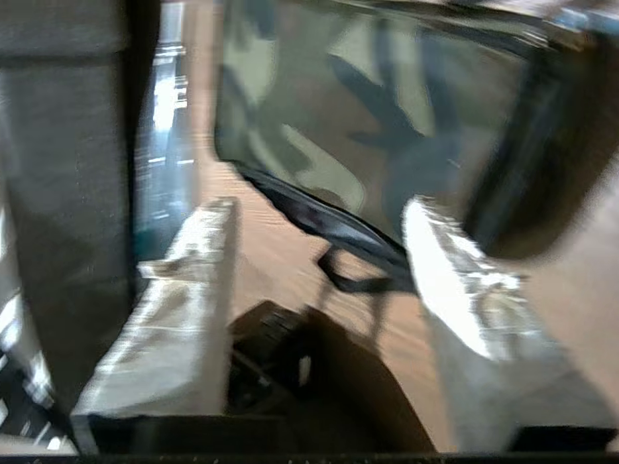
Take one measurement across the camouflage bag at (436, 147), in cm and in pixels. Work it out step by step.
Actual size ~ 39.7 cm
Endpoints: (215, 141), (612, 153)
Size in pixels = sqrt((612 - 215)**2 + (153 - 141)**2) = 397 px
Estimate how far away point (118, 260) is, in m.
0.909
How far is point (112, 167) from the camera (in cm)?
84.6
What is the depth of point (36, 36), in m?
0.670
